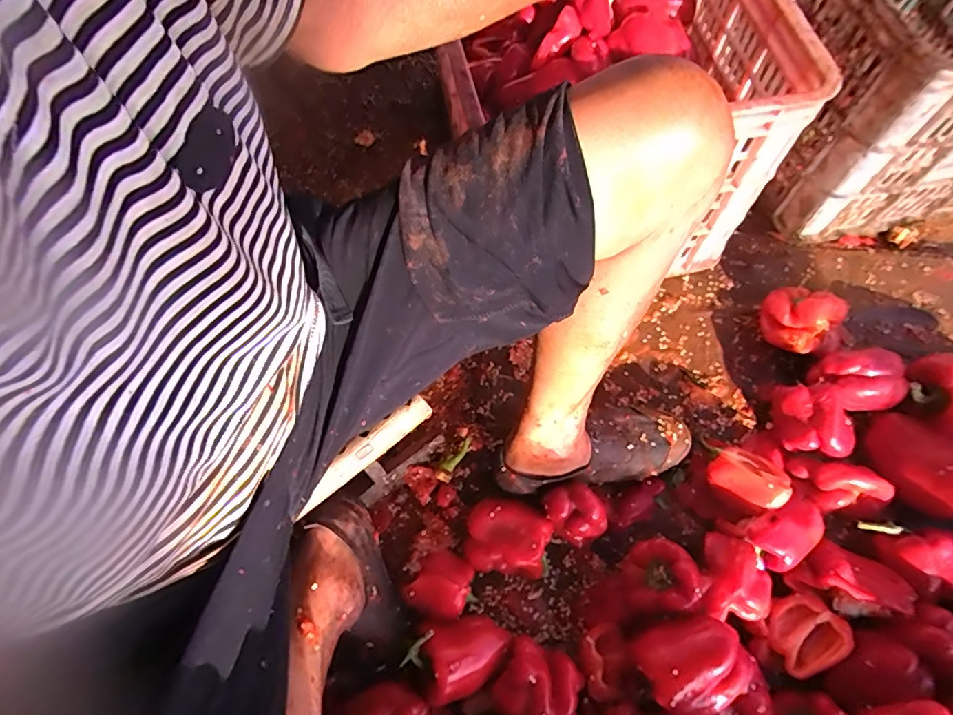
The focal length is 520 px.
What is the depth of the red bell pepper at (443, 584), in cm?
58.8
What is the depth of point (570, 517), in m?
0.57
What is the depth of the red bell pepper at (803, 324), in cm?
68.6
